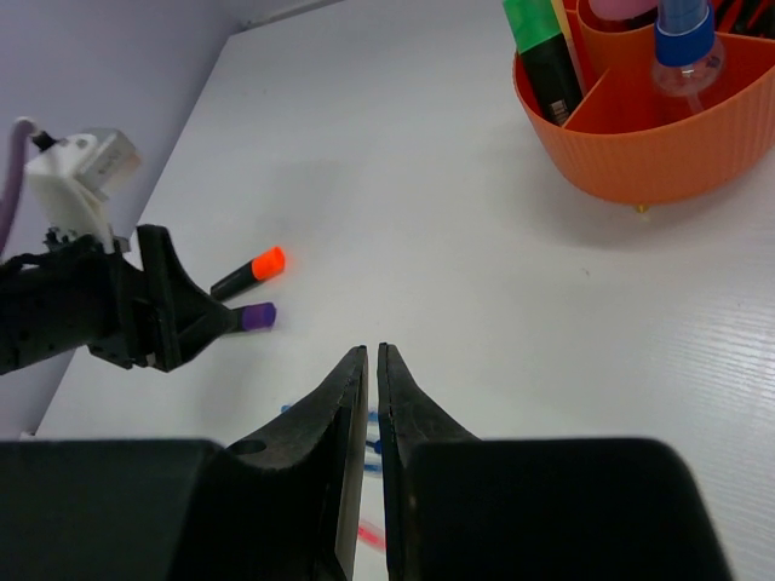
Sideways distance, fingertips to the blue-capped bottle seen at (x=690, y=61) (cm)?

right 14.5 cm

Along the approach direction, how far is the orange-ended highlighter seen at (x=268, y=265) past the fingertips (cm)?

25.7 cm

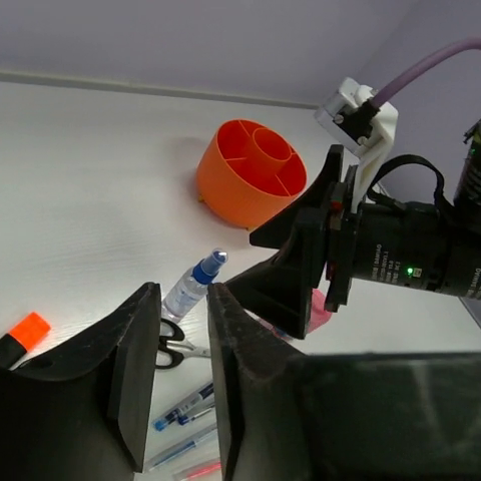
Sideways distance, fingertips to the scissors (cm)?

left 1.8 cm

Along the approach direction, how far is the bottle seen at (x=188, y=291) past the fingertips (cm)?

14.1 cm

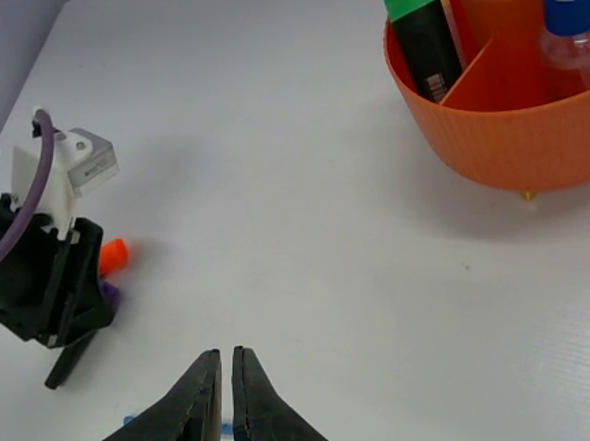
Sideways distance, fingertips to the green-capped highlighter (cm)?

right 9.5 cm

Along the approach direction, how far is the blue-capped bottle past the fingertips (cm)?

14.0 cm

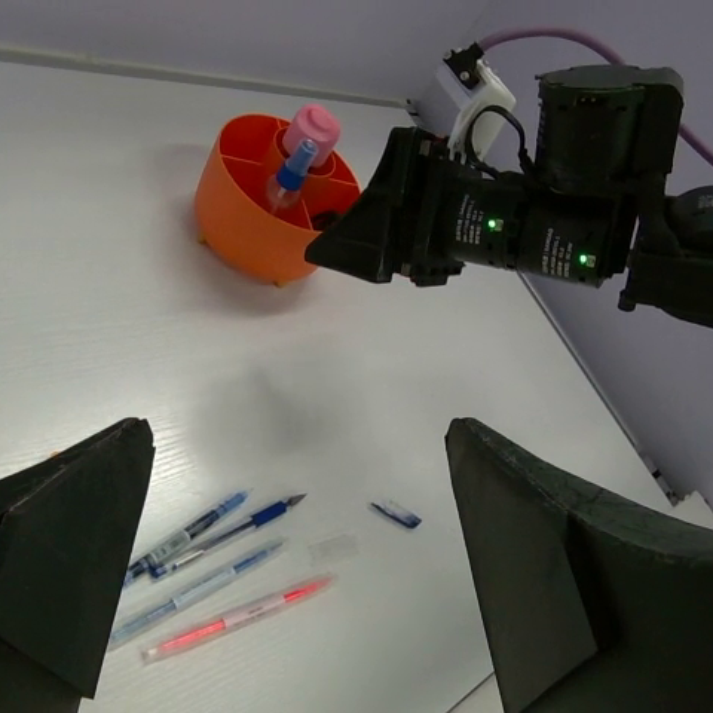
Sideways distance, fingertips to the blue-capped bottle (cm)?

left 2.3 cm

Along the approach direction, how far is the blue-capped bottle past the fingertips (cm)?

33.5 cm

